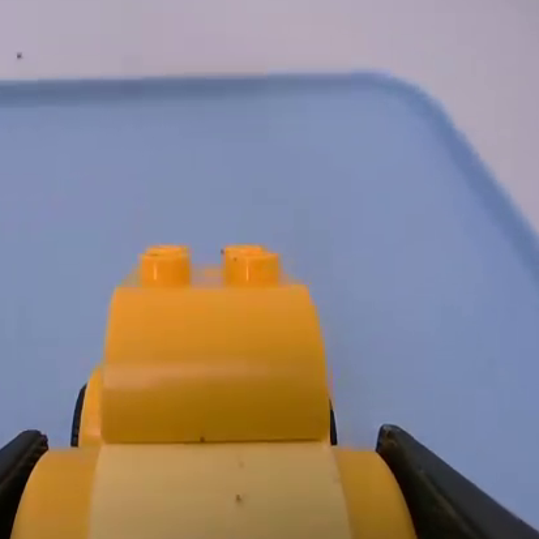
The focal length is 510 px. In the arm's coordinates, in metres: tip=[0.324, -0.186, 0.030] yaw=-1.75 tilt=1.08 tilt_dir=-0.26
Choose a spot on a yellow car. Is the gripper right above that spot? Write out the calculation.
Yellow car: at (215, 363)
Going straight down, the gripper lands at: (210, 457)
Offset right in the image: about -0.002 m
Offset up in the image: about 0.006 m
Image right, in the arm's axes = (cos(yaw), sin(yaw)) = (cos(-1.75), sin(-1.75)) = (-0.178, -0.984)
Image up, in the arm's axes = (-sin(yaw), cos(yaw)) = (0.984, -0.178)
Move = offset right * image right + offset up * image up = -0.002 * (-0.178, -0.984) + 0.006 * (0.984, -0.178) = (0.006, 0.001) m
Goal = tip + move = (0.324, -0.186) + (0.006, 0.001) = (0.330, -0.185) m
Distance to move = sqrt(0.006^2 + 0.001^2) = 0.006 m
Lined up (within 0.02 m)? 0.006 < 0.02, so yes
